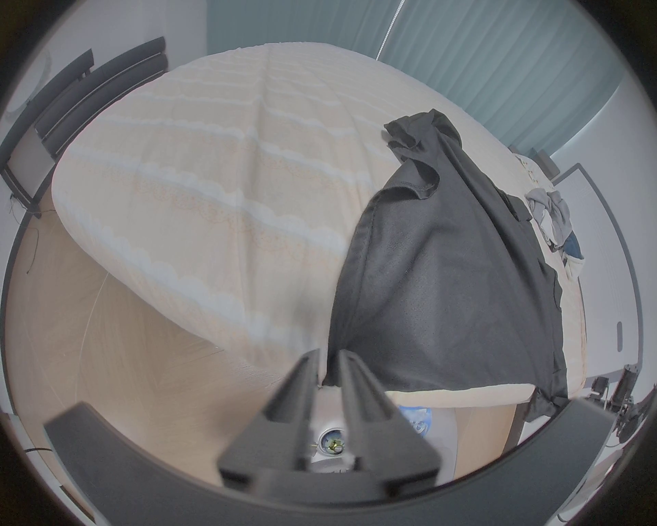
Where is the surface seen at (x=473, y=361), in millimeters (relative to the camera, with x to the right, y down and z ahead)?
(134, 92, 121)

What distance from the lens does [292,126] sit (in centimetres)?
17.3

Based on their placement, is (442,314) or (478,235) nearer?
(442,314)

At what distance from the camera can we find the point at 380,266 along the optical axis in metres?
0.126

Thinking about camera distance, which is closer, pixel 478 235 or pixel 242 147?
pixel 242 147

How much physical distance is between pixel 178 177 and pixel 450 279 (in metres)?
0.257

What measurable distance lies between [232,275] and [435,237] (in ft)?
0.570

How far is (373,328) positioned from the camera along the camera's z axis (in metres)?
0.113

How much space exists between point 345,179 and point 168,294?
0.174 meters

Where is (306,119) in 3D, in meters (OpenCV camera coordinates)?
(-0.026, -0.177, 0.183)

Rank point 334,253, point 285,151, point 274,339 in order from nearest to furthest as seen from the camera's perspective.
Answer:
point 274,339 < point 334,253 < point 285,151

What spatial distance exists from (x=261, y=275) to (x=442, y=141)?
316 millimetres

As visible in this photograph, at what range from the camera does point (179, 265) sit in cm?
10.1

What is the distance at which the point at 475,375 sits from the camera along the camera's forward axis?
0.382 feet

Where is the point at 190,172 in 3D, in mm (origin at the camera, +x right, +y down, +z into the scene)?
(-120, -79, 121)

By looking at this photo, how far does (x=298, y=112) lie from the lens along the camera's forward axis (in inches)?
7.33

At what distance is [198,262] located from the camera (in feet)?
0.344

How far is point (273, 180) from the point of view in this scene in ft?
0.460

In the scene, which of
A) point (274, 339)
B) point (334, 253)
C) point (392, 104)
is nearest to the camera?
point (274, 339)

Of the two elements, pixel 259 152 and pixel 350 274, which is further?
pixel 259 152

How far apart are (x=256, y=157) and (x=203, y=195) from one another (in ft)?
0.197

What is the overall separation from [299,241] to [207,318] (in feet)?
0.276

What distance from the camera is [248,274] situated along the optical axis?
0.111m
